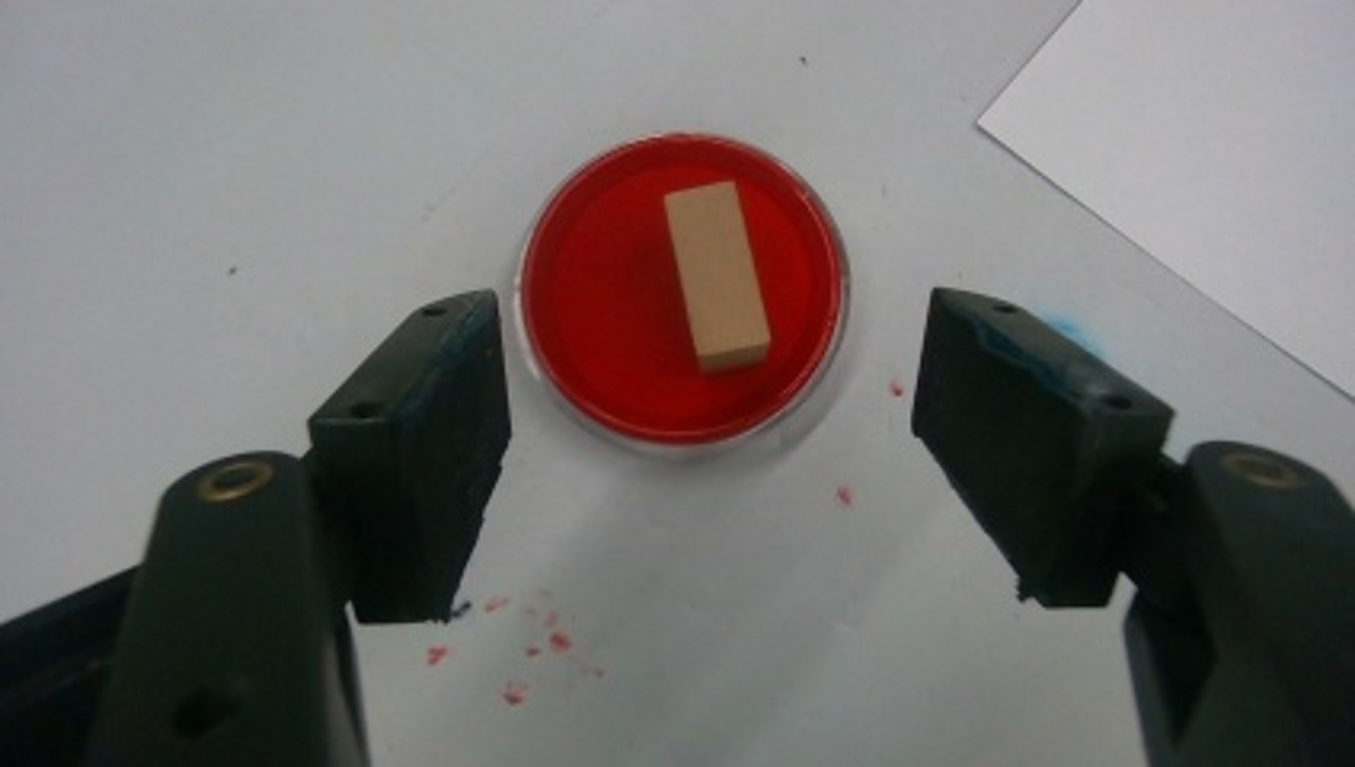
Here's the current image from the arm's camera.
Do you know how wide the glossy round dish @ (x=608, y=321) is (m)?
0.075 metres.
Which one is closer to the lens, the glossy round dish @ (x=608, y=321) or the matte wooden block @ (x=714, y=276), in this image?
The matte wooden block.
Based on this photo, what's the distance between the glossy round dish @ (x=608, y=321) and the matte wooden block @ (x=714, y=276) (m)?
0.036 metres.
